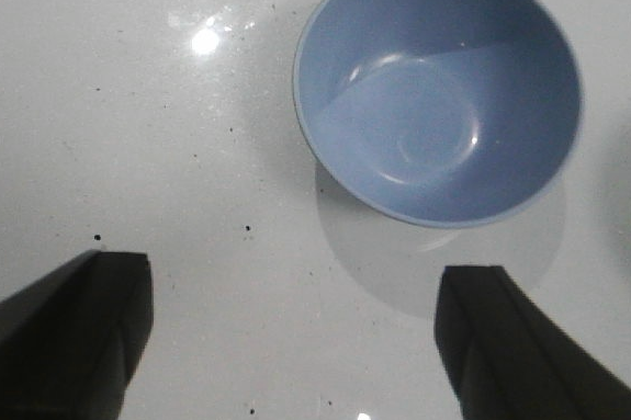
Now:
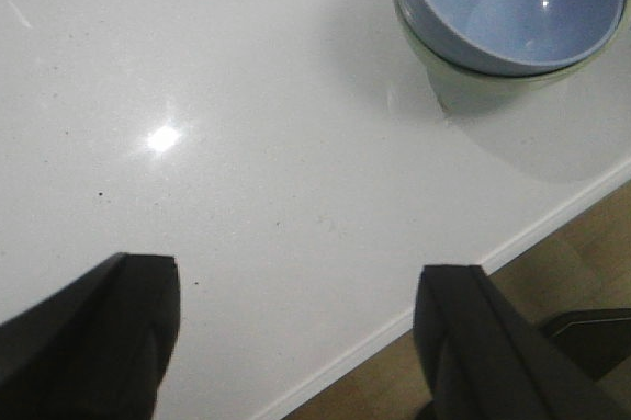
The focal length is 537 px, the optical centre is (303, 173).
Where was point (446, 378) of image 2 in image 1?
on the gripper
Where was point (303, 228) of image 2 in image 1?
hidden
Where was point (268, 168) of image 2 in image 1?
hidden
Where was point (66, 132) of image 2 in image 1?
[231, 128]
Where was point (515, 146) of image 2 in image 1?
out of view
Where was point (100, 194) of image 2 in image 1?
[247, 227]
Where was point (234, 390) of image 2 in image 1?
out of view
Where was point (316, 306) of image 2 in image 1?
out of view
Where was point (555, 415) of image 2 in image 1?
on the gripper
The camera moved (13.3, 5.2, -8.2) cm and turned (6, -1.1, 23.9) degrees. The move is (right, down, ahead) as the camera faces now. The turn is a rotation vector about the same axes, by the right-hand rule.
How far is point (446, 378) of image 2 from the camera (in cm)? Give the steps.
Match in image 1: it moves with the camera, so can't triangulate
Estimated depth ≈ 9.1 cm
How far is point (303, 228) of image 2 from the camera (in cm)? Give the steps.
Match in image 1: hidden, so can't triangulate
Estimated depth ≈ 33.8 cm
